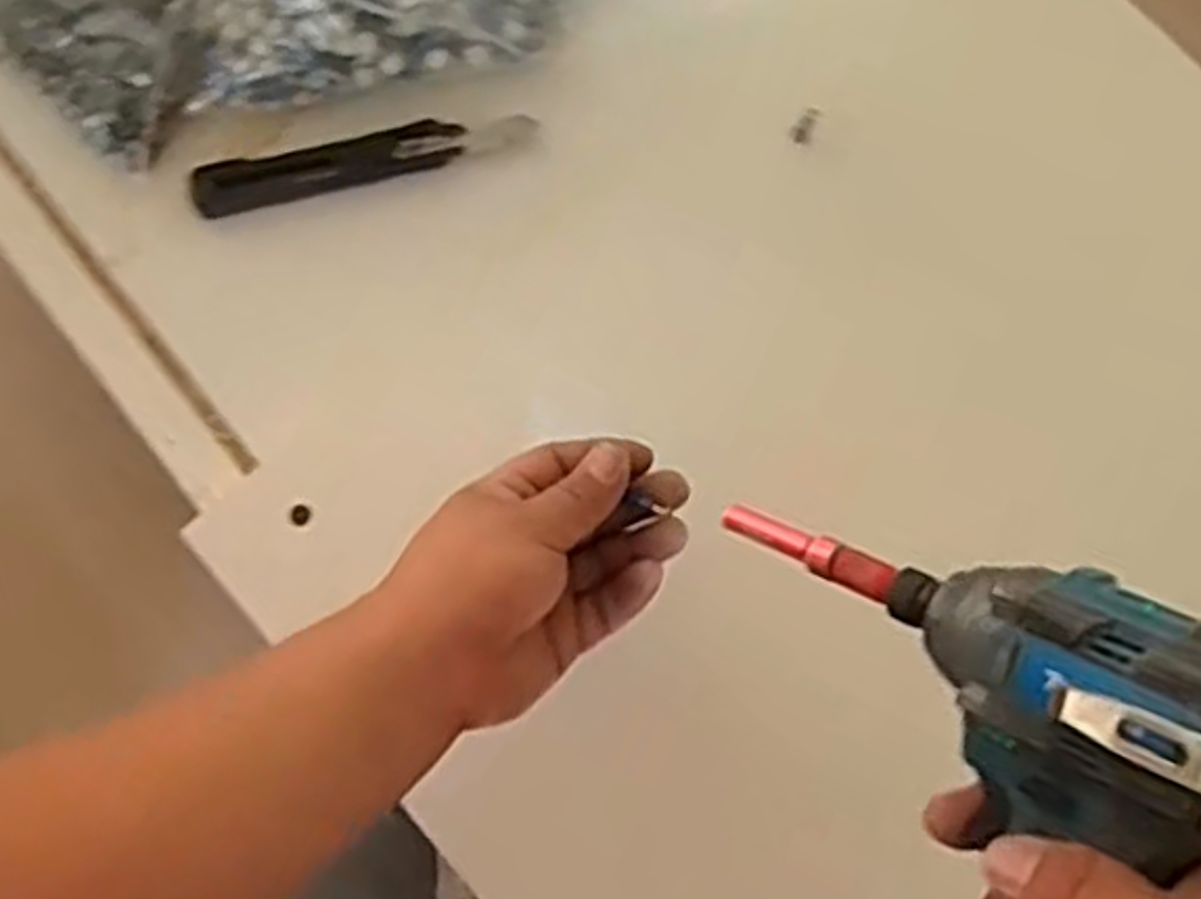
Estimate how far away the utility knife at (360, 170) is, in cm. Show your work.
Edges: (188, 196), (535, 120)
Physical span across the line of sight ≈ 19.6 cm
Apparent span = √((535 − 188)² + (196 − 120)²) = 355 px
Focal length ≈ 1260 px
Depth = focal length × physical span / apparent span = 1260 × 19.6 / 355 = 69.6 cm
